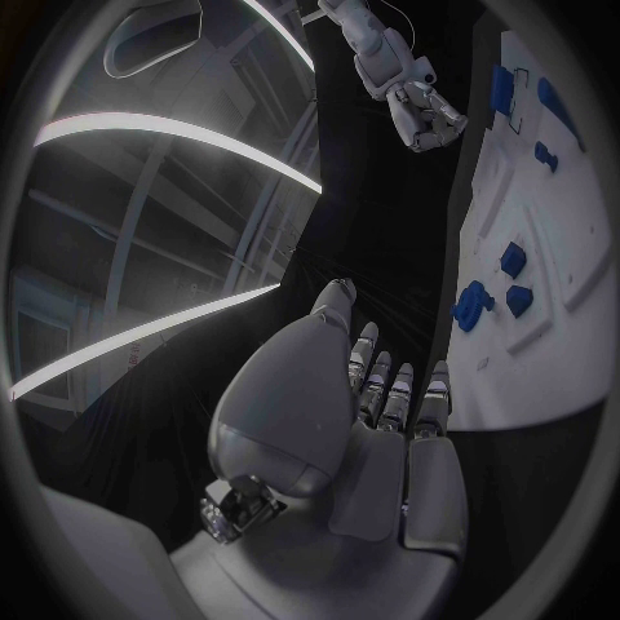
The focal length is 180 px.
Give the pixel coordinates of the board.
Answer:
(517,220)

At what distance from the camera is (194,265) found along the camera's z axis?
2.114m

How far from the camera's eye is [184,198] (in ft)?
5.582

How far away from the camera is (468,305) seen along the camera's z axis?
0.501 ft

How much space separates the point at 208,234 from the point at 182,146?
103.0cm

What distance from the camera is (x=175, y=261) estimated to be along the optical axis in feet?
6.276

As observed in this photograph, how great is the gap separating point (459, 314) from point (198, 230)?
2652 mm

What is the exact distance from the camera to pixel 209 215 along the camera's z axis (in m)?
2.046

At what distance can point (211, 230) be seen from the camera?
212.5cm

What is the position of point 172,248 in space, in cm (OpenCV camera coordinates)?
(-183.5, -65.4, 182.6)

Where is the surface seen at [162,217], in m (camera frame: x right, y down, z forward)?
(-1.859, -0.924, 1.591)

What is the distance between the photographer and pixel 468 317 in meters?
0.154

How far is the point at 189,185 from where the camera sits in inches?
67.45
